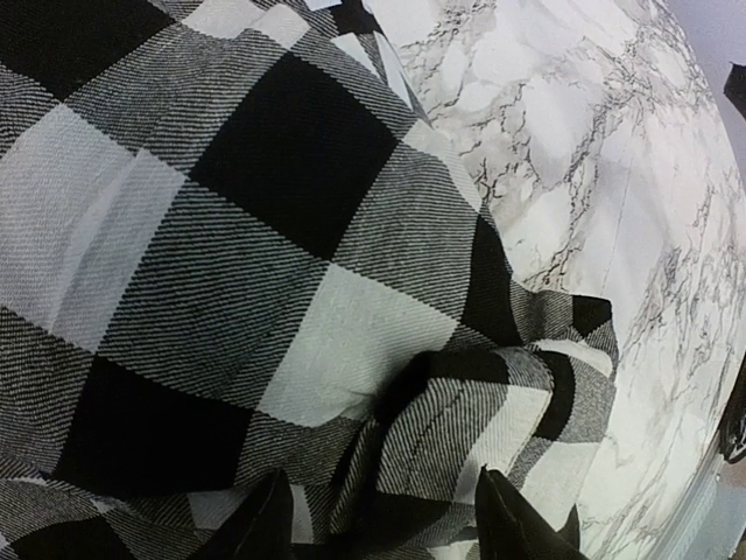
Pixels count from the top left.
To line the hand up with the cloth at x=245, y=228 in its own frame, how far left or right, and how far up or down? Left: 2.8 centimetres / up: 6.6 centimetres.
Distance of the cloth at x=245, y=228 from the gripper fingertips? ~7.3 centimetres.
